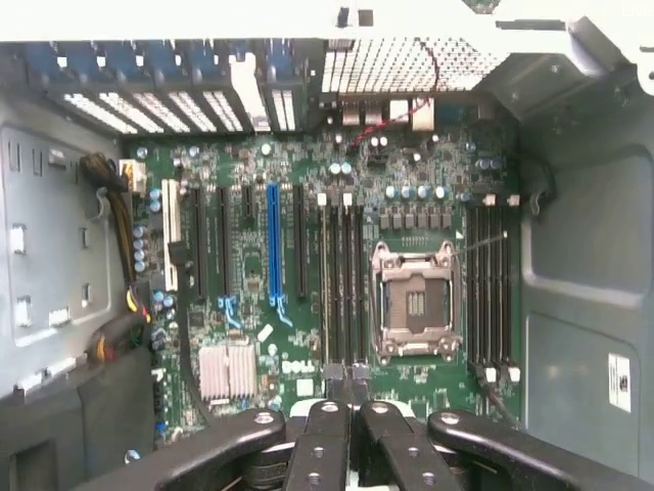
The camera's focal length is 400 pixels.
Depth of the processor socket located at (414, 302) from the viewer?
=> 0.335 meters.
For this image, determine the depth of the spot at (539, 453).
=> 0.086 meters.
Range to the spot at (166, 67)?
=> 0.215 meters.
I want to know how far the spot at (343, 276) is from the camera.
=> 0.332 meters.
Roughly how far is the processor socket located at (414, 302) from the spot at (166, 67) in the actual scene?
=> 0.245 meters.
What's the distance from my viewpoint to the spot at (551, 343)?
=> 0.303 meters.
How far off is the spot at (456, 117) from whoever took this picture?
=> 0.332 meters.
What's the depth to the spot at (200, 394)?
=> 0.326 meters.
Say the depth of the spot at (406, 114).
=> 0.304 meters.
